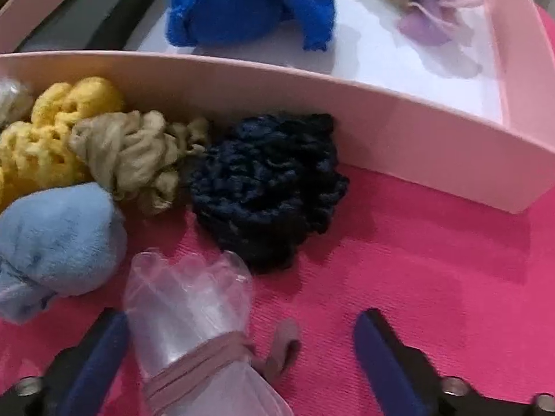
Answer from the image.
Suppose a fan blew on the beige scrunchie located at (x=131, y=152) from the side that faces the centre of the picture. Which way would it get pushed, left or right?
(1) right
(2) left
(2)

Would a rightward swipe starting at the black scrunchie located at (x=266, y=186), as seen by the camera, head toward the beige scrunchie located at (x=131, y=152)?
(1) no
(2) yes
(1)

